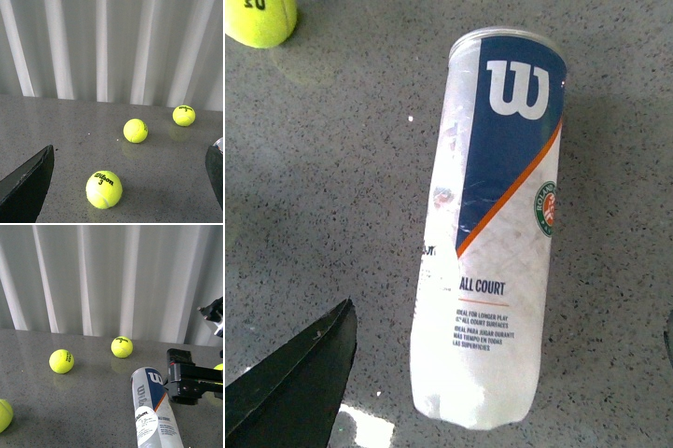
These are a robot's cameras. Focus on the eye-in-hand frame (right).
(1) When you look at this photo, can you tell me which of the two, point (x=459, y=32) or the tennis can at (x=492, y=214), is positioned farther away from the camera that took it? Reply in plain English.
Solution: The farther one is point (x=459, y=32).
(2) I'd like to know which is nearer the camera: point (x=421, y=318) or point (x=264, y=356). Reply in plain English.
Solution: That's point (x=421, y=318).
(3) Estimate the distance between the camera and point (x=468, y=328). Reply in plain English.
Solution: Close to 17.8 cm.
